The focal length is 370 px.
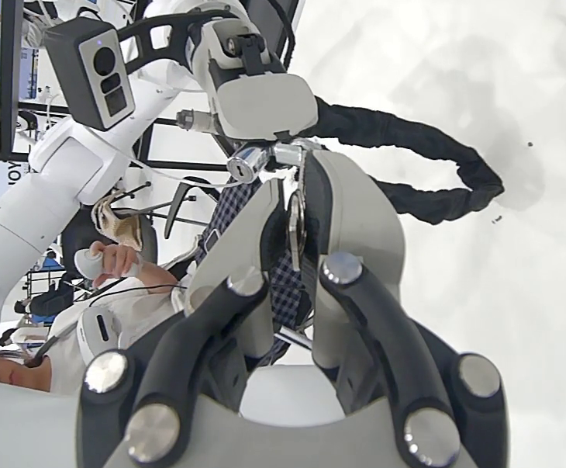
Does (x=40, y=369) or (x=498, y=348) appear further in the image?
(x=40, y=369)

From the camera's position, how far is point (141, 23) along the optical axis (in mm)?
256

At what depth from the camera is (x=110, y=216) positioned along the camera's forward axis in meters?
2.032

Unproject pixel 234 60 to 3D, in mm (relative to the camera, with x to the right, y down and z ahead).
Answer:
(-34, -113, 230)

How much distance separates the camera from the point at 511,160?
366 mm

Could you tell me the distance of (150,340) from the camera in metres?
0.084

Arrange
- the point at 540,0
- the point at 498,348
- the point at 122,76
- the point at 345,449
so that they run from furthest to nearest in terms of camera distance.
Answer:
the point at 498,348 → the point at 540,0 → the point at 122,76 → the point at 345,449

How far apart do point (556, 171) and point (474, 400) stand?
359 mm

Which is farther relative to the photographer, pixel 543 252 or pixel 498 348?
pixel 498 348

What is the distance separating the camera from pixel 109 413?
0.071 m

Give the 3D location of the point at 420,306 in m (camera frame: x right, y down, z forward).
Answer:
(0.173, 0.093, 0.478)

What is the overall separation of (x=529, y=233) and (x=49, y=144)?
556mm

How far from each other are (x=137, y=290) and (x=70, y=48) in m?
0.901

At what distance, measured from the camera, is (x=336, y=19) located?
1.843ft

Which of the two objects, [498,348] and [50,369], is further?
[50,369]

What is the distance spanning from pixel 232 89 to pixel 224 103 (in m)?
0.011

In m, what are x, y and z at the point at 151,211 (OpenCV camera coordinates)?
(-0.795, -0.139, 2.253)

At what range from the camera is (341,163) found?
0.116 meters

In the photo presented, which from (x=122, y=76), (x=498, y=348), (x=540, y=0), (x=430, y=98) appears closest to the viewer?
(x=122, y=76)

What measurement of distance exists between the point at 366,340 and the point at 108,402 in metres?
0.049

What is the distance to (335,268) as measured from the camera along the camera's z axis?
85 millimetres

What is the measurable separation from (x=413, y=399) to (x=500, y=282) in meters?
0.388

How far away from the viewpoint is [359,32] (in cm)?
52.5
